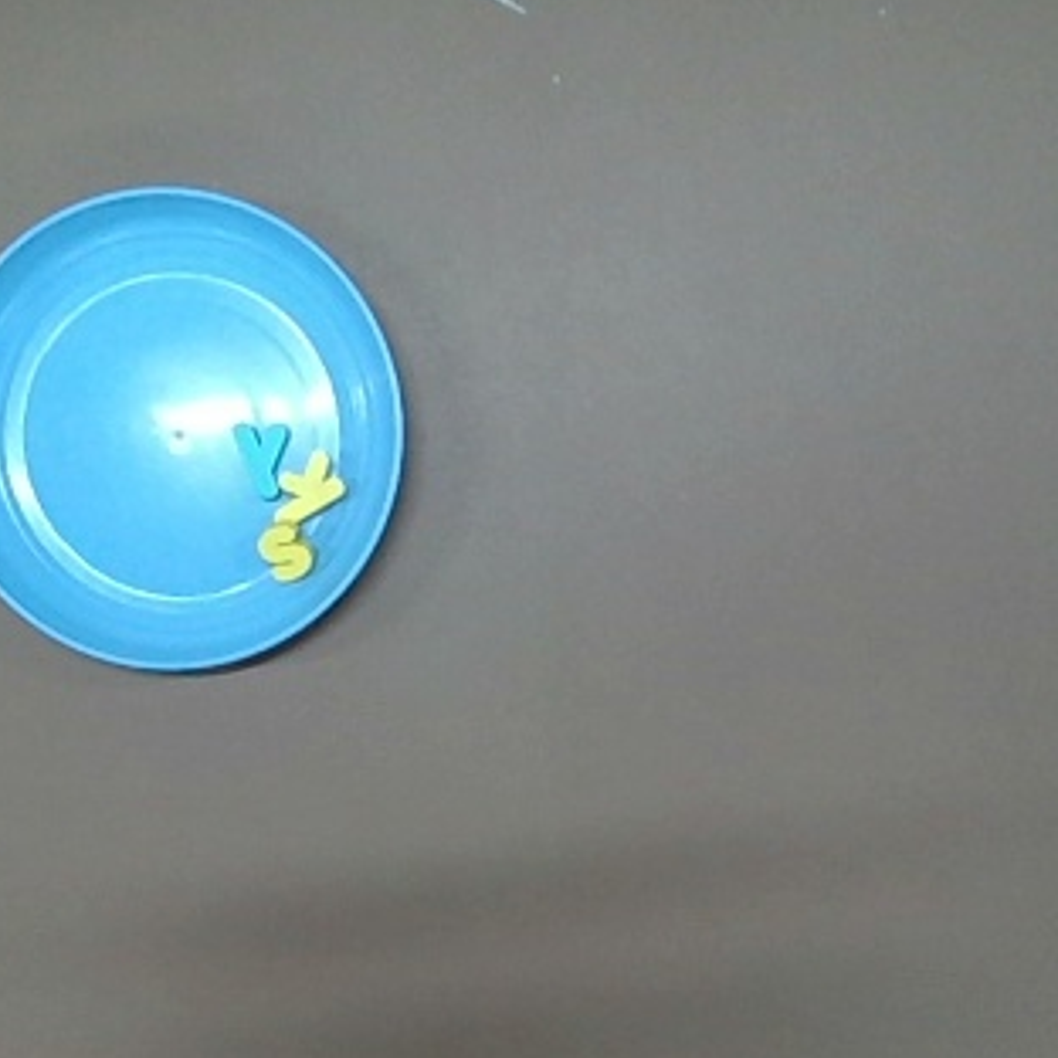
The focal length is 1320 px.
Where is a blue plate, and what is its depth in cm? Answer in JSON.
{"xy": [150, 378], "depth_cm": 56.2}
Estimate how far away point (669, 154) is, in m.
0.55
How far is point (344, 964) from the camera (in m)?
0.59
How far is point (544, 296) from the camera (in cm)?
55.8
